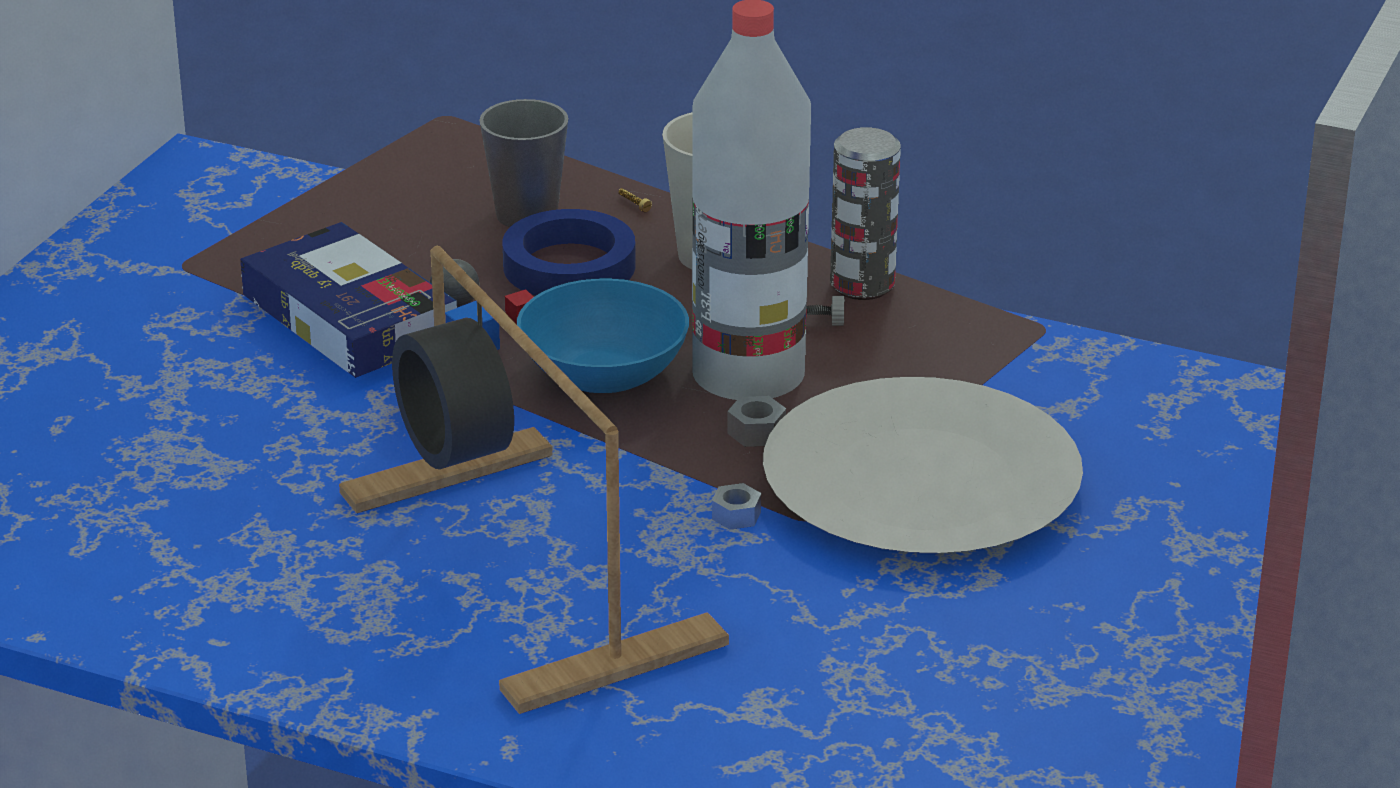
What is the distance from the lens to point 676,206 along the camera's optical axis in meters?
2.557

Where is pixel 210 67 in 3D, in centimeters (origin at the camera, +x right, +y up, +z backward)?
(-72.4, 48.3, -462.6)

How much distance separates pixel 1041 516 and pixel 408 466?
1.530ft

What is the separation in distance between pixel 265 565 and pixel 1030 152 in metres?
2.359

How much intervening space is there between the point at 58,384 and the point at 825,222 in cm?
193.5

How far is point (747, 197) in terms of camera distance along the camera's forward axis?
7.598ft

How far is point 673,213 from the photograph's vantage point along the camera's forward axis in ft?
8.435

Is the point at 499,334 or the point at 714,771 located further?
the point at 499,334

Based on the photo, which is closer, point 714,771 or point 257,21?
point 714,771

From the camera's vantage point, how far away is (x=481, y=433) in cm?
216.3

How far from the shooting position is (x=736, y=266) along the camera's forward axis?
7.706 feet

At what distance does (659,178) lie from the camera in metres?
4.336

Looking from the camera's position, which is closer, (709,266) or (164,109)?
(709,266)

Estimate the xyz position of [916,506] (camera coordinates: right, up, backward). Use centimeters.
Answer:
(15.8, -8.2, -228.1)

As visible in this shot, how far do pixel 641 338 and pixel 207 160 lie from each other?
0.501 metres

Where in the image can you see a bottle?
(750,216)

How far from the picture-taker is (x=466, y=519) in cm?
227.4

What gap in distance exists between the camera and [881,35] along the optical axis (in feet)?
15.496
